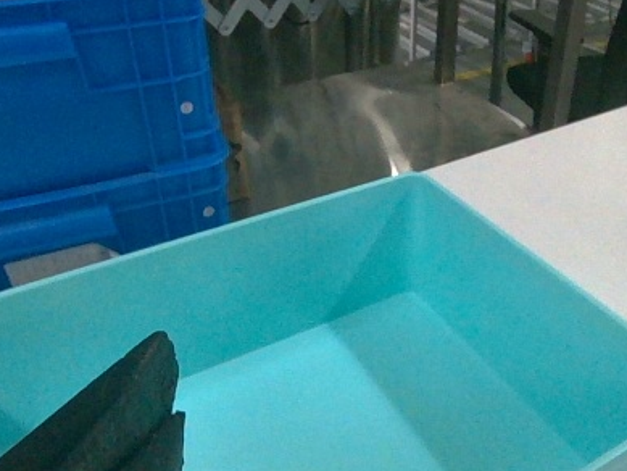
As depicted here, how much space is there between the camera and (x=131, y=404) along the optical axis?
0.290ft

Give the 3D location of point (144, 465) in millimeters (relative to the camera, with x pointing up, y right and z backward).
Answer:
(-30, -22, -91)

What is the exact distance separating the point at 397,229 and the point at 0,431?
0.269 m

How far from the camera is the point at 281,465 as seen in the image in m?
0.385

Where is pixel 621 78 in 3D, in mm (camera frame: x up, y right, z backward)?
(325, 637, -1270)

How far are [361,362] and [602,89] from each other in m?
1.106

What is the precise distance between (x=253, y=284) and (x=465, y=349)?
0.489 ft

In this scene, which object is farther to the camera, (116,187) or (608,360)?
(116,187)

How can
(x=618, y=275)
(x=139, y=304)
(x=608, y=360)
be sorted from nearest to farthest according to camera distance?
(x=608, y=360), (x=139, y=304), (x=618, y=275)

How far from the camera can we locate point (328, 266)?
452mm

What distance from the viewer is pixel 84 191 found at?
1.881ft

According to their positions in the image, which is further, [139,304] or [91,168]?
[91,168]

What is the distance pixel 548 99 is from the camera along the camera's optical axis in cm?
120.4

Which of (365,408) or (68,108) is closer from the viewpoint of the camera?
(365,408)

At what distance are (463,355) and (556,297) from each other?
0.108m

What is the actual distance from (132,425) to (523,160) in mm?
656

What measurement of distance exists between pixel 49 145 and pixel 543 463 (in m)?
0.440

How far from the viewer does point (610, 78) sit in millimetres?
1284

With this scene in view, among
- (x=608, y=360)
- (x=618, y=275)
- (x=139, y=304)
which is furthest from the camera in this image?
(x=618, y=275)

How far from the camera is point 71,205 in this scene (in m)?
0.575

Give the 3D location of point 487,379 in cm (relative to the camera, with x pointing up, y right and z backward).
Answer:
(-9.4, 11.3, -42.0)

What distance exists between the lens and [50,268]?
60.2 centimetres

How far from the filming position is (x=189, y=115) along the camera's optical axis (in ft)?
1.898
